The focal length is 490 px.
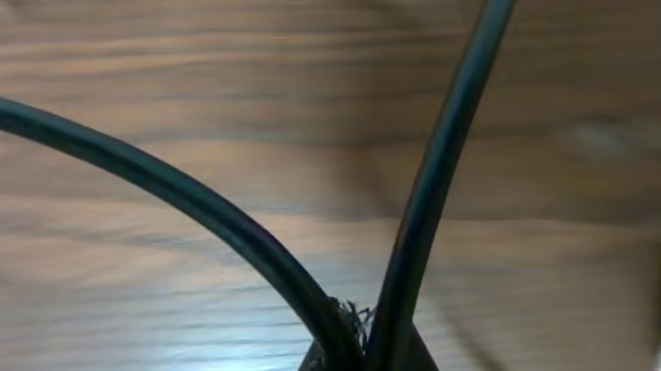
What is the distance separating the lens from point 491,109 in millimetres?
174

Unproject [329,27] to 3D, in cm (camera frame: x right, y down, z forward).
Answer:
(0.0, -5.7, 17.7)

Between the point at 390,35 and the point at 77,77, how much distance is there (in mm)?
114

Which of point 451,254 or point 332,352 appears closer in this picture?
point 332,352

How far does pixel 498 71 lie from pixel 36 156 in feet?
0.557

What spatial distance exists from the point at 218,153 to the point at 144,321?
66 mm

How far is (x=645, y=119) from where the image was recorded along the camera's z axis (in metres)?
0.171

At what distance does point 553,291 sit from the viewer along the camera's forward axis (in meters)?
0.172

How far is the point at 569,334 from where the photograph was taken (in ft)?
0.564

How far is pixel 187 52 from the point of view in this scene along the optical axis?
0.179m

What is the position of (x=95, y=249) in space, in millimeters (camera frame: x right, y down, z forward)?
(-84, 23, 180)

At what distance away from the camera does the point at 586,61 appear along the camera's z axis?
173mm

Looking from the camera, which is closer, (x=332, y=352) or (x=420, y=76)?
(x=332, y=352)

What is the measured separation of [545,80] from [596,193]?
45mm

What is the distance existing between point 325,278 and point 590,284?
9.6 cm

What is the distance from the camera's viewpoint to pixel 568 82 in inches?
6.80

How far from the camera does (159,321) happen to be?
0.178 meters

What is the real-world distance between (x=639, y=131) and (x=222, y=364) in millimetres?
172

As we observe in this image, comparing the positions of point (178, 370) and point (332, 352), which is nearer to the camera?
point (332, 352)

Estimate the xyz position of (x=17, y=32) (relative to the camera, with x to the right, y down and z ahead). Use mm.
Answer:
(-114, -56, 182)

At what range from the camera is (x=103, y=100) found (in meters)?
0.180
